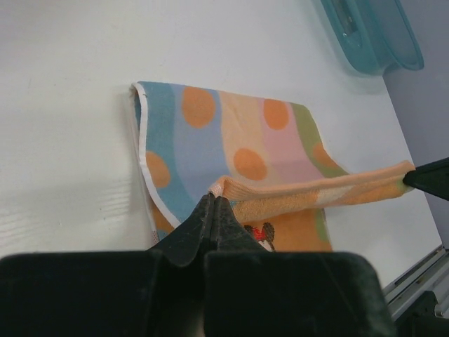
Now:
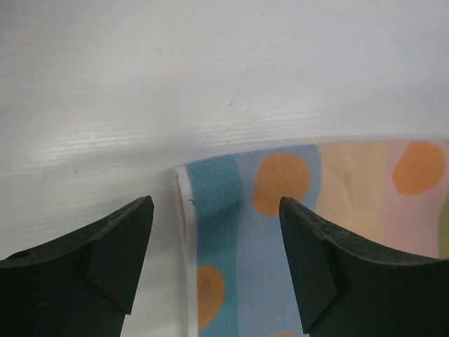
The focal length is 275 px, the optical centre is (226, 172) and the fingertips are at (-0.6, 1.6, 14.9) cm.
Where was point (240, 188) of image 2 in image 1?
[173, 98]
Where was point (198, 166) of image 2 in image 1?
[146, 83]
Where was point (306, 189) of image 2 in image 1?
[213, 110]
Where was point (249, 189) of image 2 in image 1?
[179, 101]
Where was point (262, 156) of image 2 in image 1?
[186, 87]
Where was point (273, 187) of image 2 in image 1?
[193, 103]
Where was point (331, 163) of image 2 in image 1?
[226, 101]
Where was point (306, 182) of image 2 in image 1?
[212, 106]
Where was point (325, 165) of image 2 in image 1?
[222, 100]
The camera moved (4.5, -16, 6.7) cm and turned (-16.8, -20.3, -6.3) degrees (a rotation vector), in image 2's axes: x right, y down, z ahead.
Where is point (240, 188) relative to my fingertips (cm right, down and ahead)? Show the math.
Match in image 1: (173, 98)
Lens distortion: small
Without the rotation = (173, 98) rotated by (16.8, 20.3, 6.3) degrees = (286, 0)
Shift in y = 0 − 188 = -188 px
Pixels from centre = 0 − 172 = -172 px
Depth = (focal length × move down − pixels from centre × move ahead) ÷ shift = (275 × (-16) − (-172) × 6.7) ÷ (-188) = (-4400 − (-1152.4)) ÷ (-188) = -3247.6 ÷ (-188) = 17.3 cm
Right of the camera = (x − centre x) × depth ÷ focal length = (240 − 226) × 17.3 ÷ 275 = 0.9 cm
Down from the camera = (y − centre y) × depth ÷ focal length = (188 − 172) × 17.3 ÷ 275 = 1.0 cm
From the fingertips = (right, down, depth) − fingertips = (0.9, 1.0, 17.3) − (-0.6, 1.6, 14.9) = (1.5, -0.6, 2.4) cm
Would closing now pinch that exact spot? no
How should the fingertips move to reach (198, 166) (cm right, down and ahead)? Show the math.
Match in image 1: (146, 83)
Lens distortion: small
Without the rotation = (146, 83) rotated by (16.8, 20.3, 6.3) degrees = (258, -18)
Shift in y = -18 − 166 = -184 px
Pixels from centre = -18 − 172 = -190 px
Depth = (focal length × move down − pixels from centre × move ahead) ÷ shift = (275 × (-16) − (-190) × 6.7) ÷ (-184) = (-4400 − (-1273)) ÷ (-184) = -3127 ÷ (-184) = 17.0 cm
Right of the camera = (x − centre x) × depth ÷ focal length = (198 − 226) × 17.0 ÷ 275 = -1.7 cm
Down from the camera = (y − centre y) × depth ÷ focal length = (166 − 172) × 17.0 ÷ 275 = -0.4 cm
From the fingertips = (right, down, depth) − fingertips = (-1.7, -0.4, 17.0) − (-0.6, 1.6, 14.9) = (-1.1, -2.0, 2.1) cm
Would closing now pinch that exact spot? no
